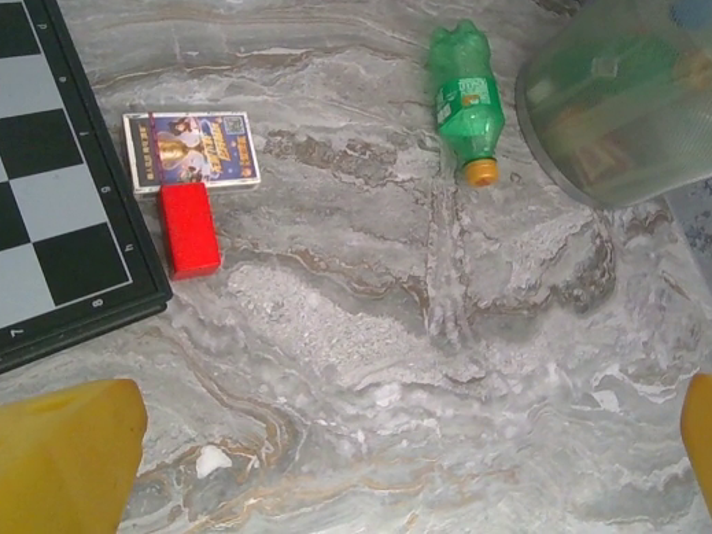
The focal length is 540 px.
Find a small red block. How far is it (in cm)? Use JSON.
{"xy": [194, 249], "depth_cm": 35.3}
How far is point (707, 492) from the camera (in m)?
0.087
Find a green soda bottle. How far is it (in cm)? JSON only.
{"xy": [471, 121], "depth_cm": 49.0}
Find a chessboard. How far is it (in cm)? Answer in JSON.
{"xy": [59, 267], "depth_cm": 30.4}
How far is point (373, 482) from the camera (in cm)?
38.5
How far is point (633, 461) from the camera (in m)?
0.504
